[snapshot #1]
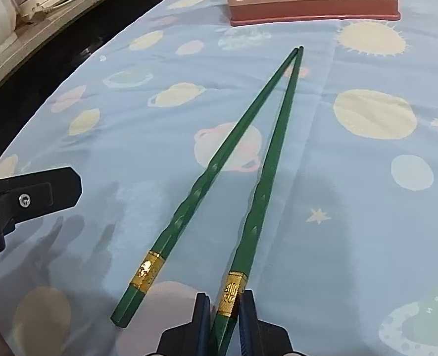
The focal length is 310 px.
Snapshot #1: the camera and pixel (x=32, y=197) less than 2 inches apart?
No.
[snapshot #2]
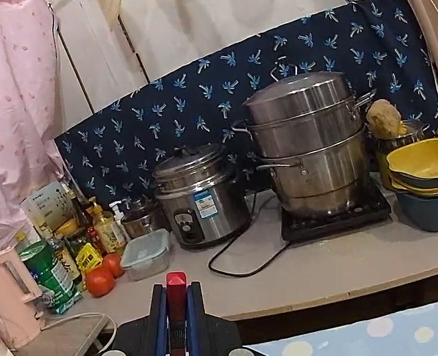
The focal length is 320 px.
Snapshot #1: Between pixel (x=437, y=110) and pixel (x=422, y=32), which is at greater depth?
pixel (x=422, y=32)
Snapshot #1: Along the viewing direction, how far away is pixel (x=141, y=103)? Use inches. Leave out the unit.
9.8
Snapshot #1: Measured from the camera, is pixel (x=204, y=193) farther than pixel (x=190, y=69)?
No.
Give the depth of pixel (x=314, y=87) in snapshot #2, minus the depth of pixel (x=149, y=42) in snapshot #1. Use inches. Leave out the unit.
12.5
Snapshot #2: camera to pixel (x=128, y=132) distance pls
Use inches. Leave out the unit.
46.5
